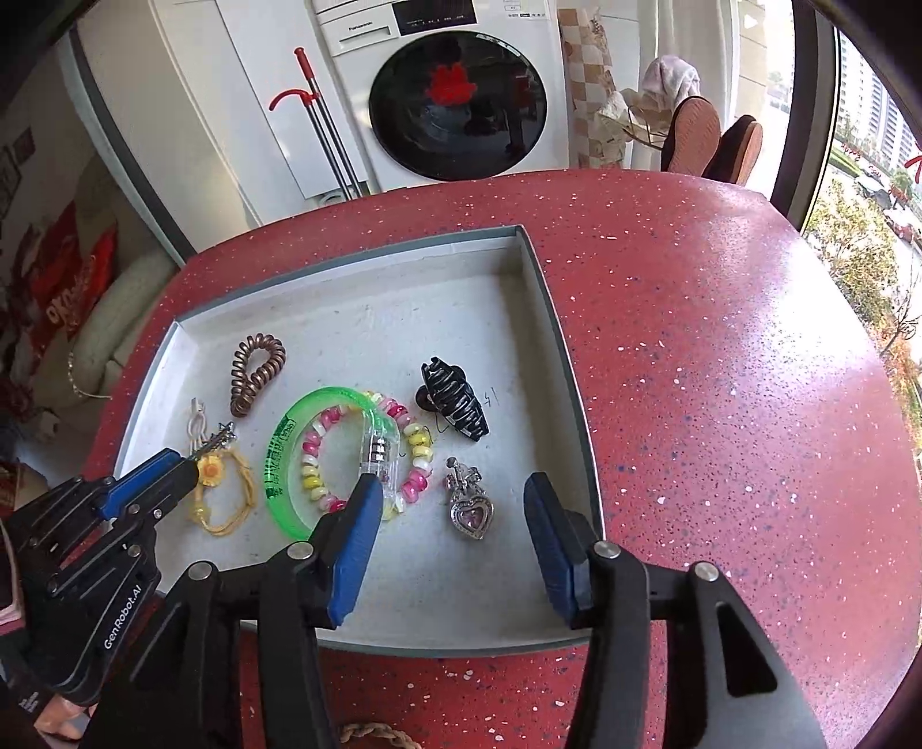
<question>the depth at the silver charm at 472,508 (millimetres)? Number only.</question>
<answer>141</answer>
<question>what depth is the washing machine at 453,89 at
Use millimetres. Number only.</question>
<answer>691</answer>
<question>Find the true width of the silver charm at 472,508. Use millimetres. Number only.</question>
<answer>16</answer>
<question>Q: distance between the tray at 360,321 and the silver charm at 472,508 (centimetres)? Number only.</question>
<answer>14</answer>
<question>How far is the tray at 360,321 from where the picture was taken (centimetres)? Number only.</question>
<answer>22</answer>
